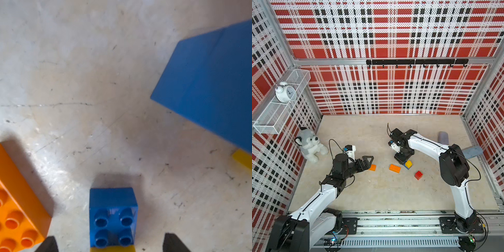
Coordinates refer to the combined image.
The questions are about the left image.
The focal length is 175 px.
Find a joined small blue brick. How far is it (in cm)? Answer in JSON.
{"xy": [112, 216], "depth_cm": 11.4}
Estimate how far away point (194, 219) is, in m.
0.148
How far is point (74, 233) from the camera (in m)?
0.142
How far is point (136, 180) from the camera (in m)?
0.129
